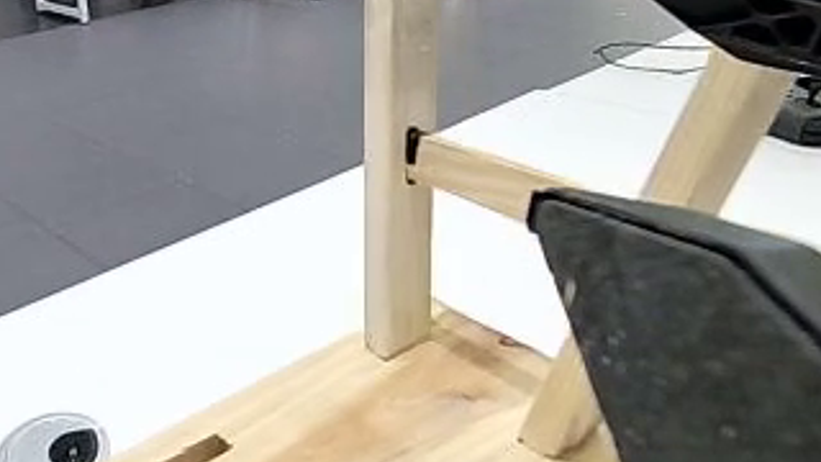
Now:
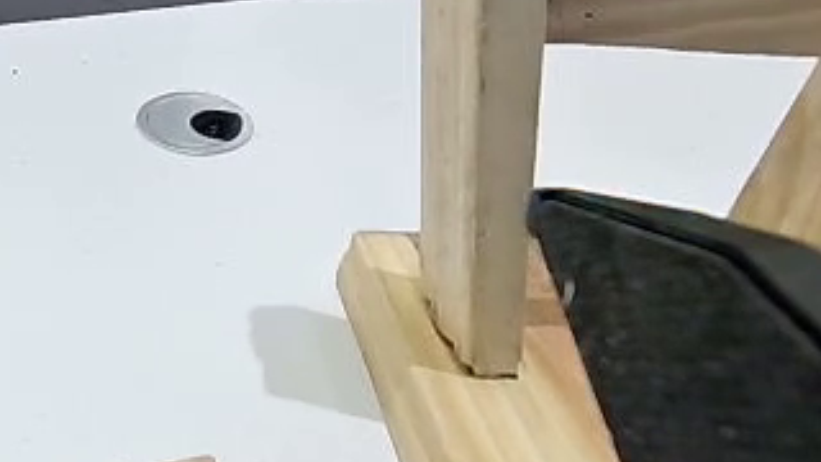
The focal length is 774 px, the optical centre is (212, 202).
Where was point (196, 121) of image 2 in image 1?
[54, 451]
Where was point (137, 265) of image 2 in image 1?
out of view
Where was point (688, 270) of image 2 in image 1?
on the gripper
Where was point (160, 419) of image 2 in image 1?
out of view
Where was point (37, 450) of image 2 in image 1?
out of view
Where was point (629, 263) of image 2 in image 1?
on the gripper
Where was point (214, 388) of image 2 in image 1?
out of view
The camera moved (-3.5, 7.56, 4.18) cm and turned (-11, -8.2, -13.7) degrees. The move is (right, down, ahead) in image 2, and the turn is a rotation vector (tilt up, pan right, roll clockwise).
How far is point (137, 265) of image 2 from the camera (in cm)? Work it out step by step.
In image 1: out of view, so can't triangulate
Estimated depth ≈ 31.6 cm
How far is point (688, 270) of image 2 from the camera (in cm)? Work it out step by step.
In image 1: it moves with the camera, so can't triangulate
Estimated depth ≈ 7.1 cm
